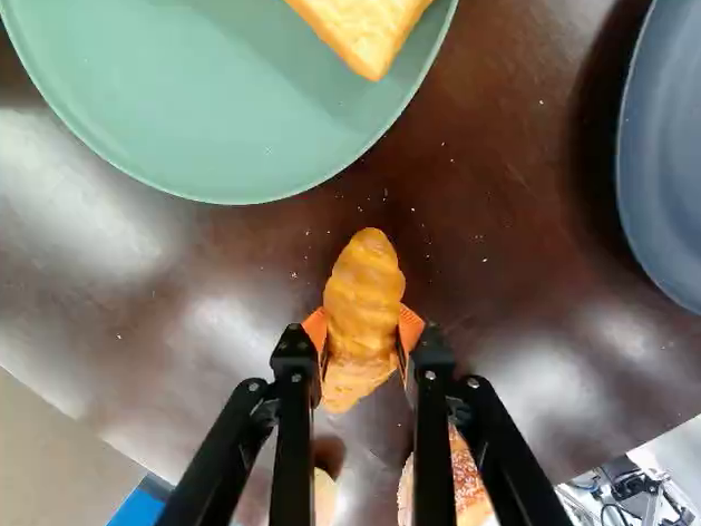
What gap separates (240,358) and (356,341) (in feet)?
0.430

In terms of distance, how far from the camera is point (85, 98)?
16.3cm

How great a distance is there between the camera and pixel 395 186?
170 millimetres

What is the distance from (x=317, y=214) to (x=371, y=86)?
0.080 meters

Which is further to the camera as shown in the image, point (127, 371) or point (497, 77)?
point (127, 371)

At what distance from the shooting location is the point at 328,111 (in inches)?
6.13

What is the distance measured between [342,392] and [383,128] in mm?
167

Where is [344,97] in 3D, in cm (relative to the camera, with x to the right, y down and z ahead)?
(-0.3, -9.2, 15.2)

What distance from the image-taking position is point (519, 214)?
16.4 centimetres

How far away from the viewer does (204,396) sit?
255 mm

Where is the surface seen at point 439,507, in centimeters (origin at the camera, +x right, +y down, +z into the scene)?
(2.7, 7.3, 7.5)

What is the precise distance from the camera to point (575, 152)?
0.149 m

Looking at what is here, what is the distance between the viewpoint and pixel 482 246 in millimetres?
174

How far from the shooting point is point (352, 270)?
0.523 ft

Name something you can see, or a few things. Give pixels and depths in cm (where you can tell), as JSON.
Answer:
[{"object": "dark table", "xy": [521, 235], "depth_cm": 16.8}, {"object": "croissant", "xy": [363, 300], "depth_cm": 15.7}, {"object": "blue plate", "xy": [674, 162]}, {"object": "green plate", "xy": [163, 117], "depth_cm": 16.5}]

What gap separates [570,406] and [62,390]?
0.490m

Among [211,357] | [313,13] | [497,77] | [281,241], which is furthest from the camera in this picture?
[211,357]
